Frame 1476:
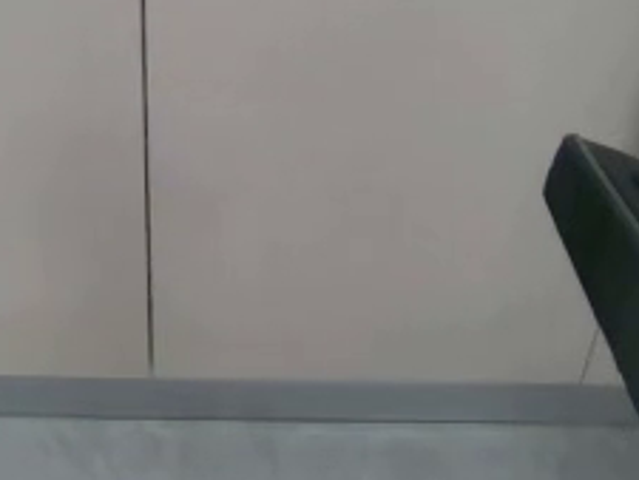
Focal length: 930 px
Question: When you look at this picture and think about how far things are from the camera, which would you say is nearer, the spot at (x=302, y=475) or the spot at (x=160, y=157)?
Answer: The spot at (x=160, y=157).

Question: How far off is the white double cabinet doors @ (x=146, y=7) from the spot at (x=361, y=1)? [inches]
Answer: 6.2 in.

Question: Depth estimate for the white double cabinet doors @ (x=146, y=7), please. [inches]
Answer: 26.2 in.

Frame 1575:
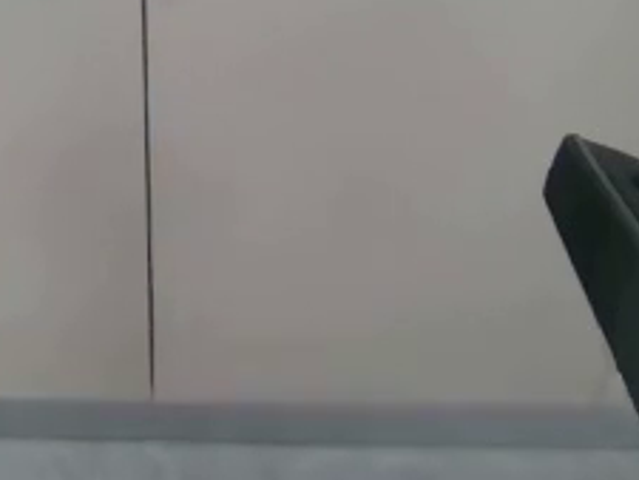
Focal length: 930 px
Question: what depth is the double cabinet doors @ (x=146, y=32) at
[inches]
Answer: 25.3 in.

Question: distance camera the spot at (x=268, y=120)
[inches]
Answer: 27.5 in.

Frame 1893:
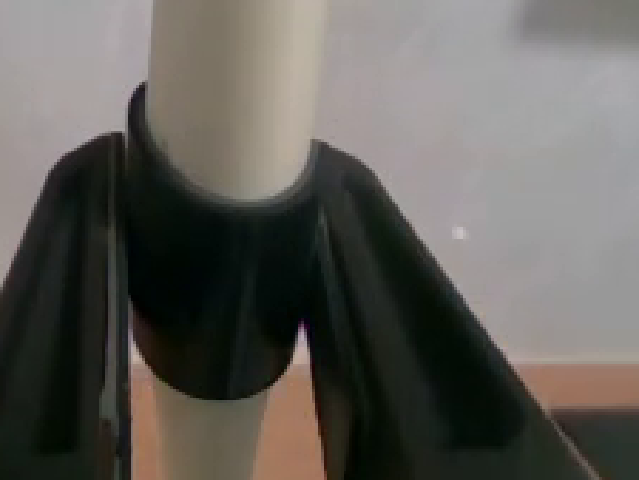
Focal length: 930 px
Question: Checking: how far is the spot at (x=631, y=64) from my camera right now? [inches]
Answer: 31.0 in.

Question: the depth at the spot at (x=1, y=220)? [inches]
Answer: 26.1 in.

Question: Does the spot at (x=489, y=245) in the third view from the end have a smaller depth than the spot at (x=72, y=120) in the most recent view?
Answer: No.

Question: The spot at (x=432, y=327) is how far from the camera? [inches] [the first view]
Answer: 34.8 in.

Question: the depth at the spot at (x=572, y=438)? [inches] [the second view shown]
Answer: 40.1 in.

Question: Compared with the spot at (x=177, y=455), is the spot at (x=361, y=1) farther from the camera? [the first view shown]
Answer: No.

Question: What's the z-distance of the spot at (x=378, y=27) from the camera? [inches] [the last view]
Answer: 27.2 in.

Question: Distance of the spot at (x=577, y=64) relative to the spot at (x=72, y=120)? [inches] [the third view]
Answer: 15.8 in.

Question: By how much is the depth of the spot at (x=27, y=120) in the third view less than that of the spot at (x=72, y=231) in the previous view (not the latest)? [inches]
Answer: 4.1 in.

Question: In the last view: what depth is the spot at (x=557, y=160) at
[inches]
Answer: 32.0 in.

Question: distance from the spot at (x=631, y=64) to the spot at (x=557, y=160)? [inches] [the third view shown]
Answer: 3.7 in.

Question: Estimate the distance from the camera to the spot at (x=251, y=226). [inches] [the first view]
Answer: 31.2 in.

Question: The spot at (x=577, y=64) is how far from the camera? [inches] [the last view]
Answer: 30.3 in.

